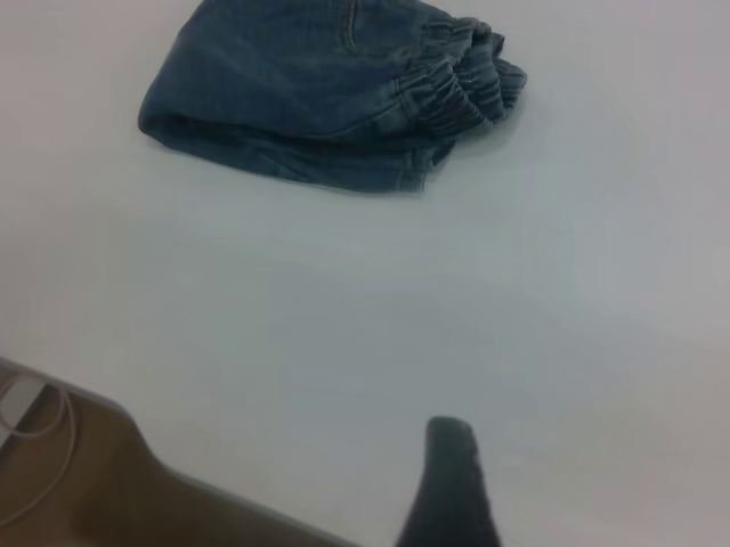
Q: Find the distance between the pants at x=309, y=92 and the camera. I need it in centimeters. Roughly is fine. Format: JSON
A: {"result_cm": 56}
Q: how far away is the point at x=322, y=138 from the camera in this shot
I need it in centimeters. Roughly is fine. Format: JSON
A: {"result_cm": 53}
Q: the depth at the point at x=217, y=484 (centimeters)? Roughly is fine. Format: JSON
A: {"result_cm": 42}
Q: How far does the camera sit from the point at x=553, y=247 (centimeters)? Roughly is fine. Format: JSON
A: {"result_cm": 50}
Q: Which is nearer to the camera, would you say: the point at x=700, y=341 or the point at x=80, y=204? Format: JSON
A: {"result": "point at x=700, y=341"}
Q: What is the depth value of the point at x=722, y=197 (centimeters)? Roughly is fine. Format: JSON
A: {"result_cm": 52}
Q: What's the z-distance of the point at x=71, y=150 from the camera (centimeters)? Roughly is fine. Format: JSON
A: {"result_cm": 58}
